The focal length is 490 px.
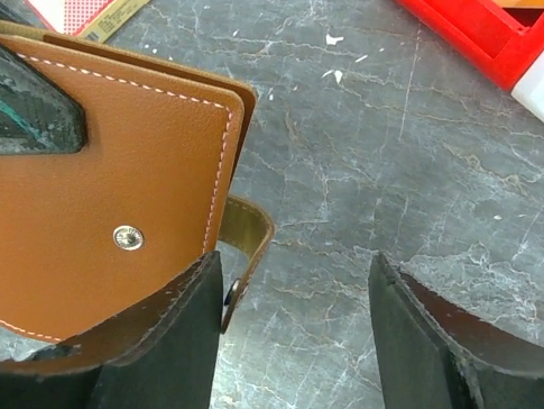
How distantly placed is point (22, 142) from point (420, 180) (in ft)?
0.657

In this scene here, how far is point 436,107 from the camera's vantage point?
271 millimetres

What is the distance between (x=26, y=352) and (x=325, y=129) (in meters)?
0.220

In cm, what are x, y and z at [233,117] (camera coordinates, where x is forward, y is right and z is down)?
(12.3, -0.9, -2.2)

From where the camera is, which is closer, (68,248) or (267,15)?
(68,248)

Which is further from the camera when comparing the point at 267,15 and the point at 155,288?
the point at 267,15

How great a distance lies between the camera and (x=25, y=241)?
148 mm

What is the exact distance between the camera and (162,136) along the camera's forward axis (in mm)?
126

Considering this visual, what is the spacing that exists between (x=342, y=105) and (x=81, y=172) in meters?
0.184

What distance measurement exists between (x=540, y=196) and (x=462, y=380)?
220 millimetres

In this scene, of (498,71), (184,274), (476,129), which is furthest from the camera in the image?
(476,129)

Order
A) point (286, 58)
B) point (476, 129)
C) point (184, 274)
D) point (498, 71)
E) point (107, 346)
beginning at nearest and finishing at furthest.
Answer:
point (107, 346) < point (184, 274) < point (498, 71) < point (476, 129) < point (286, 58)

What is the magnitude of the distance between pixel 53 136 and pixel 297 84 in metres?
0.194

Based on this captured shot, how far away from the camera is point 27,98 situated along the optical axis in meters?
0.117

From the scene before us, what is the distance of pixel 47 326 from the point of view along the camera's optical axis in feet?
0.546

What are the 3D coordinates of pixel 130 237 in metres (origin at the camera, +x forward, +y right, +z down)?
(0.143, -0.041, 0.010)

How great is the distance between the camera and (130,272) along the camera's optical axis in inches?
5.93

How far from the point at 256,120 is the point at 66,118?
18.1 cm

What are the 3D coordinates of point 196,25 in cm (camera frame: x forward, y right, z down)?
(32.2, -4.9, -11.8)

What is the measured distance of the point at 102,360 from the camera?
7.3 cm

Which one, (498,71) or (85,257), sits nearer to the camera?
(85,257)

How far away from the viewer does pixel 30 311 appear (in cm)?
16.3

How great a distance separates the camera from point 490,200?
0.825 ft
